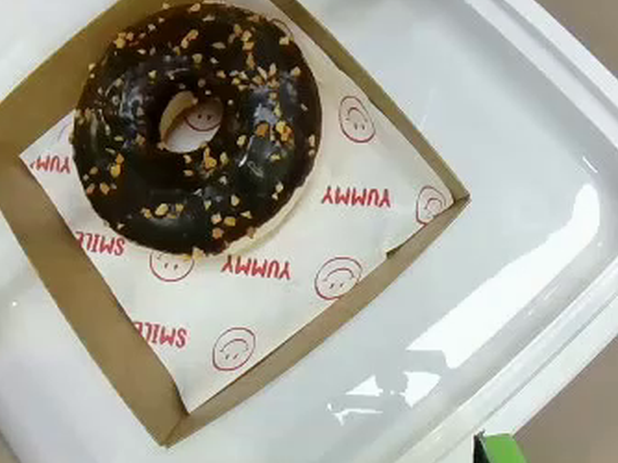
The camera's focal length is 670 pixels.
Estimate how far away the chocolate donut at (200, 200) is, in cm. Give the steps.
True span ≈ 9.0 cm
Opposite edges: (157, 250), (238, 7)
Span in the image = √((238 − 157)² + (250 − 7)²) = 256 px
Depth = focal length × true span ÷ span in the image = 670 × 9.0 ÷ 256 = 23.6 cm
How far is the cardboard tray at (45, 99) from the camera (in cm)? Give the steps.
True span ≈ 14.6 cm
Opposite edges: (77, 33), (328, 335)
Span in the image = √((328 − 77)² + (335 − 33)²) = 393 px
Depth = focal length × true span ÷ span in the image = 670 × 14.6 ÷ 393 = 24.9 cm
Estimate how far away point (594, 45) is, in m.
0.241
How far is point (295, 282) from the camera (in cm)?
24.3
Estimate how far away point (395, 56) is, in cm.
24.9
